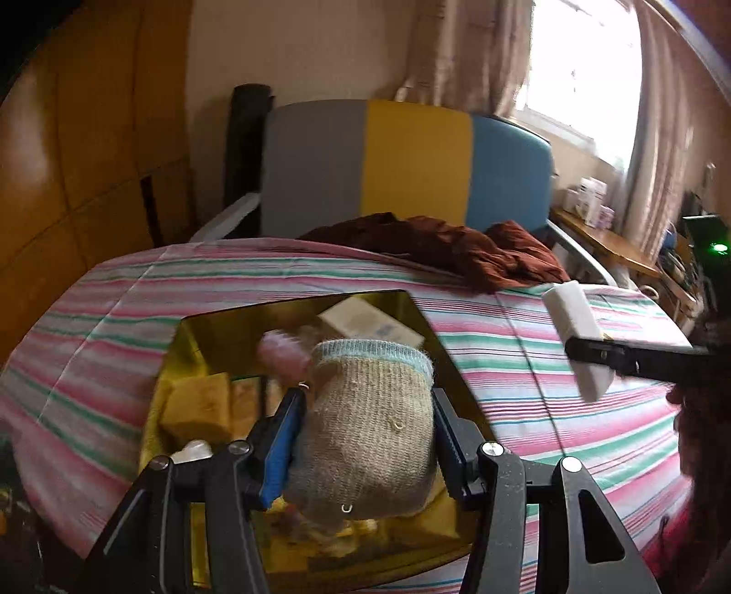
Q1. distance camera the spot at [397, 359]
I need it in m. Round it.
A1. About 0.11 m.

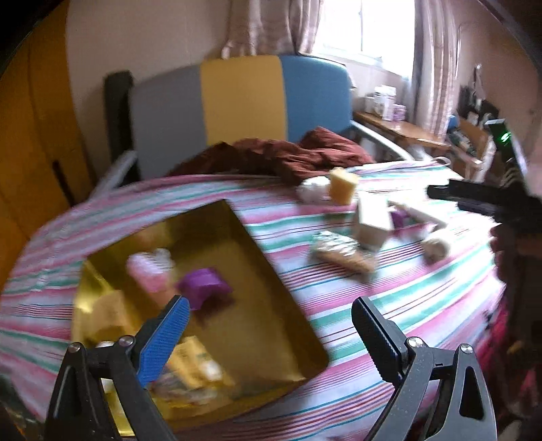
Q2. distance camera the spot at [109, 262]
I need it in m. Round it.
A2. About 0.27 m.

